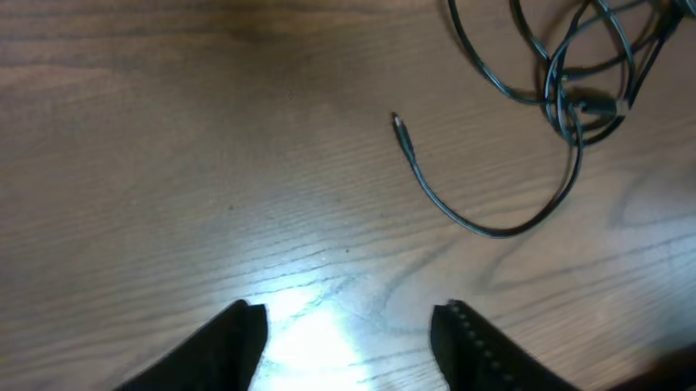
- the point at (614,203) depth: 12in
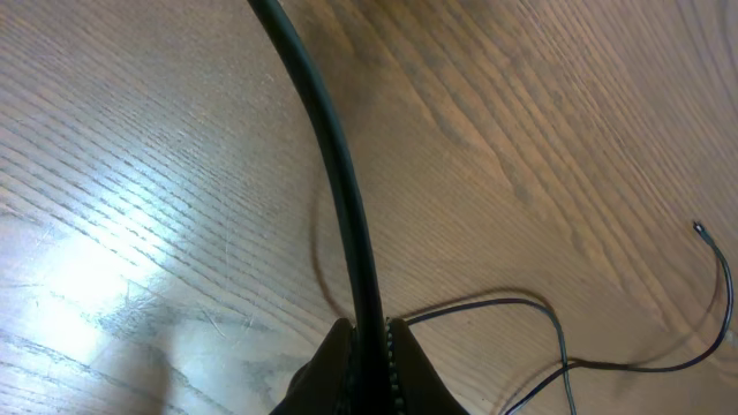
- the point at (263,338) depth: 10in
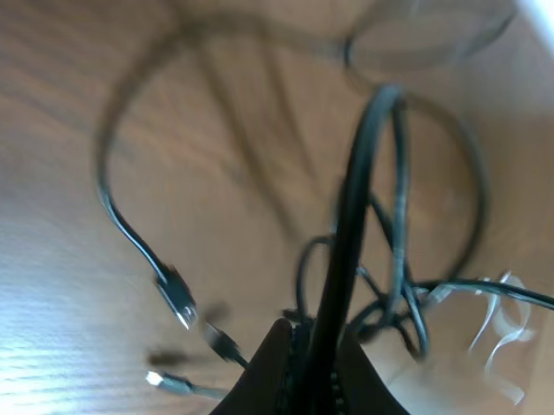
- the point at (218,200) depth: 12in
